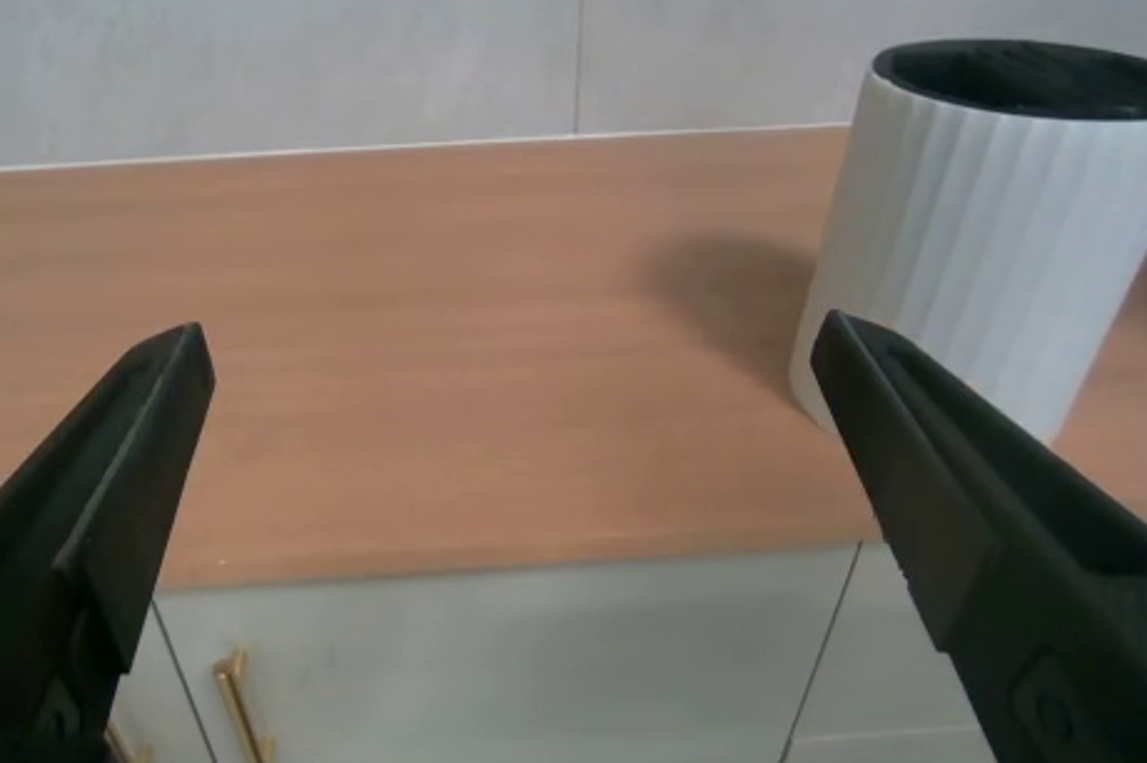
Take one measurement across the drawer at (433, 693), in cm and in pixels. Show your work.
Actual size ≈ 37.8 cm
Edge pixels: (199, 709), (811, 669)
Size in pixels = √((811 − 199)² + (709 − 669)²) = 613 px
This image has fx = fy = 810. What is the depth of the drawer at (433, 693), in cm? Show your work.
Distance = focal length × actual size / size in pixels = 810 × 37.8 / 613 = 49.9 cm
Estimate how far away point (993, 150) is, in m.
0.34
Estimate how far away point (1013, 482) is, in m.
0.09
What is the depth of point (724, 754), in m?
0.58
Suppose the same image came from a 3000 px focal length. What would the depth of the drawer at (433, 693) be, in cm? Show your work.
Distance = focal length × actual size / size in pixels = 3000 × 37.8 / 613 = 185.0 cm
